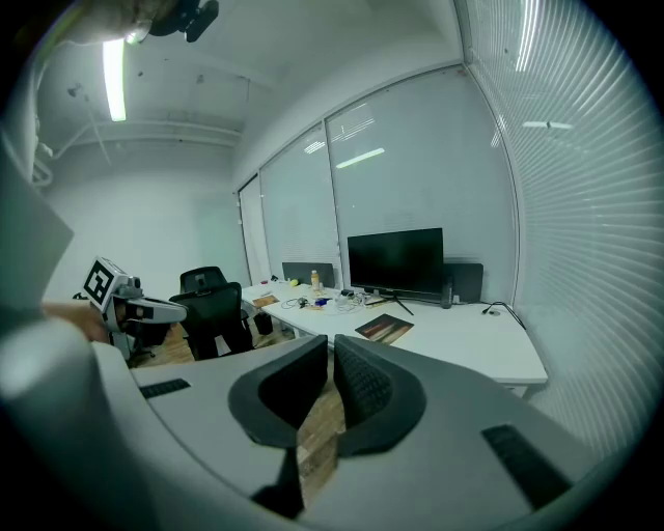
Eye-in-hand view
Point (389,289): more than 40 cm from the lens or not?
yes
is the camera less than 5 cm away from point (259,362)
no
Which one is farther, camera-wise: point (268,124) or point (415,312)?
point (268,124)
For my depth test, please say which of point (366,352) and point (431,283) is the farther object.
point (431,283)
